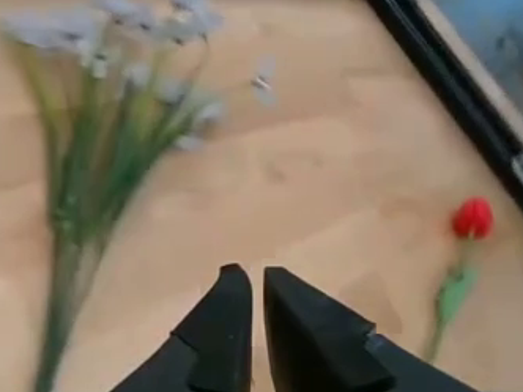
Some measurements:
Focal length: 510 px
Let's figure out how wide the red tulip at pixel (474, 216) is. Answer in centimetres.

I'd say 3.5 centimetres.

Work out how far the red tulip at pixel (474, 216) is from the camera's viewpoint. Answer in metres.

Maybe 0.470 metres.

